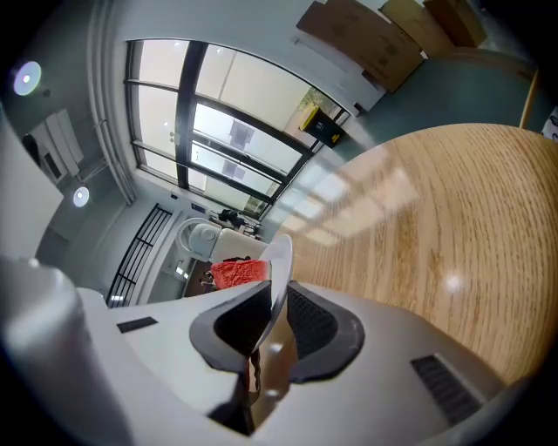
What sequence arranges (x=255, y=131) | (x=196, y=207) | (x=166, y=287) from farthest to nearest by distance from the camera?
(x=166, y=287), (x=196, y=207), (x=255, y=131)

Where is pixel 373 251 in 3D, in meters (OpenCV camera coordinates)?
(0.071, 0.024, 0.084)

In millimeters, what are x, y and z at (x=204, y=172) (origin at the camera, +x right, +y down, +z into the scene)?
(-1694, -1058, 2689)

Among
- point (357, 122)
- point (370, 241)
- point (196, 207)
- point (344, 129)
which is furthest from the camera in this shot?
point (196, 207)

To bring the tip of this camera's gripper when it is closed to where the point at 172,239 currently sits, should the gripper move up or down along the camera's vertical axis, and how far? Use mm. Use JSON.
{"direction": "down", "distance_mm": 577}

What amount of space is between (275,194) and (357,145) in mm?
2147

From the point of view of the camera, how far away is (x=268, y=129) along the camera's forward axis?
189.7 cm

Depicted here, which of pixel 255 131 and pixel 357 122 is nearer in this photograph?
pixel 357 122

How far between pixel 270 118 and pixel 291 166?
96.9cm

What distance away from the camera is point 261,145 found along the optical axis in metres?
2.172

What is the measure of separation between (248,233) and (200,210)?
1696 mm

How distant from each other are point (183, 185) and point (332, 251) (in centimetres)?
415.3

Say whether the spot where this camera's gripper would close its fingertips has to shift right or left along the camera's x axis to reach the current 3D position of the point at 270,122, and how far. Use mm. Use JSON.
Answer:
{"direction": "left", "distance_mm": 120}

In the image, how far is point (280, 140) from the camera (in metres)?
2.030

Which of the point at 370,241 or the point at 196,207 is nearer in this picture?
the point at 370,241

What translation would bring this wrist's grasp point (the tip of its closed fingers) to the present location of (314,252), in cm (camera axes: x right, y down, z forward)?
(4.8, -1.5, 4.2)

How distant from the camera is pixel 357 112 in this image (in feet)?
4.087

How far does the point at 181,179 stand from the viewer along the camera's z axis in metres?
2.979

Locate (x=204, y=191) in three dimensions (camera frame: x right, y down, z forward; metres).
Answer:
(-2.065, -0.780, 3.348)

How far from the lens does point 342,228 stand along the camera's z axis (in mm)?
124

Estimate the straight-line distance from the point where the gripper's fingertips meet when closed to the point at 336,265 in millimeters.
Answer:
61

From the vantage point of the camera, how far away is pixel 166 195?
316.6 cm

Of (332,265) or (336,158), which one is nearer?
(332,265)

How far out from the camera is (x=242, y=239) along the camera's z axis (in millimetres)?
244

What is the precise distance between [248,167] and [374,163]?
2.711 m

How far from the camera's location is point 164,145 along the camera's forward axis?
2.215m

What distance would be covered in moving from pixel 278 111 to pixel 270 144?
1.909ft
